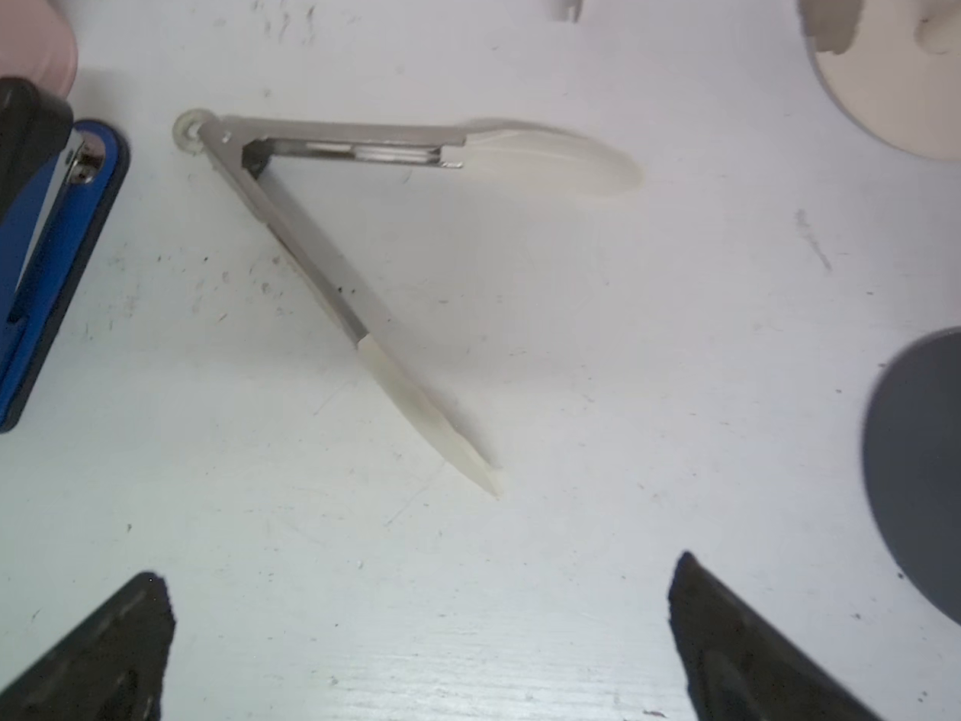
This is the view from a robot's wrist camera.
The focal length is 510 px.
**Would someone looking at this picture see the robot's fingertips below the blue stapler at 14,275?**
Yes.

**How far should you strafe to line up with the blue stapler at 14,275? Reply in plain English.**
Around 18.5 centimeters to the left.

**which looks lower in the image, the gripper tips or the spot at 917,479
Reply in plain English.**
In the image, the gripper tips appear lower than the spot at 917,479.

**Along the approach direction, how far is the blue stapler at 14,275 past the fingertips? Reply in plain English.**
15.2 centimeters ahead.

